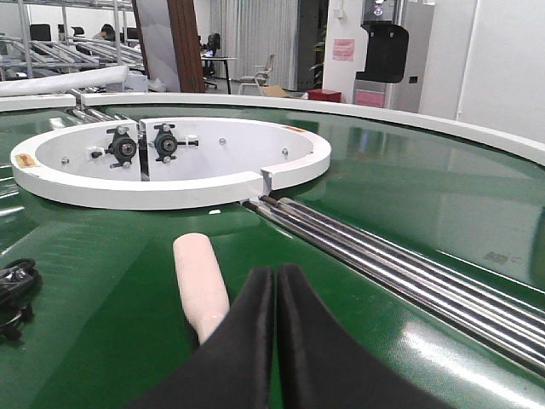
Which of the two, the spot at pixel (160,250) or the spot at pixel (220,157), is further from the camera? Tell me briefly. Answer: Looks like the spot at pixel (220,157).
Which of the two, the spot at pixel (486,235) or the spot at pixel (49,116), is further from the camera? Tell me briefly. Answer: Looks like the spot at pixel (49,116).
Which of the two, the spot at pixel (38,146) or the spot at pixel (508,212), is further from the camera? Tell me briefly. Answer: Looks like the spot at pixel (38,146).
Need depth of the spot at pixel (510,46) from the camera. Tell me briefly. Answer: It's roughly 120.2 in from the lens.
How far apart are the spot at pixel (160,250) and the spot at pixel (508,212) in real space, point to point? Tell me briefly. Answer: roughly 22.0 in
